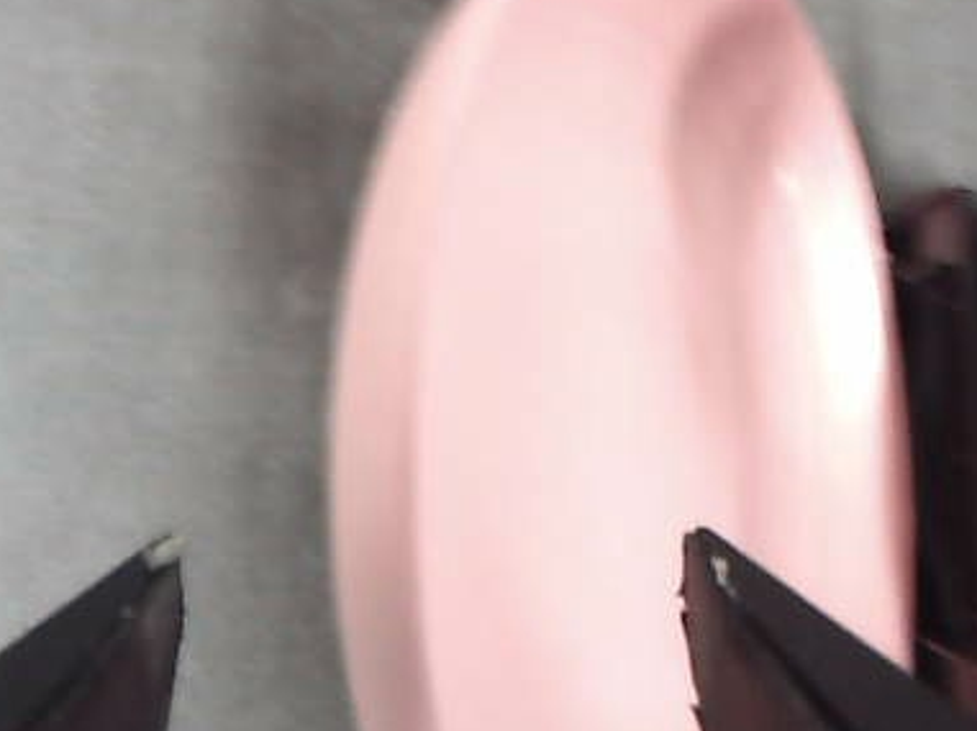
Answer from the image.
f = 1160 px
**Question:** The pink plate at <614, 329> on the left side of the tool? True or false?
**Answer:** false

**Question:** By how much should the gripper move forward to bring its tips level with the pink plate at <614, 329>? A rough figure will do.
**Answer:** 5in

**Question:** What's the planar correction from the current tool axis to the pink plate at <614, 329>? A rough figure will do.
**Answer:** 1in right; 1in down

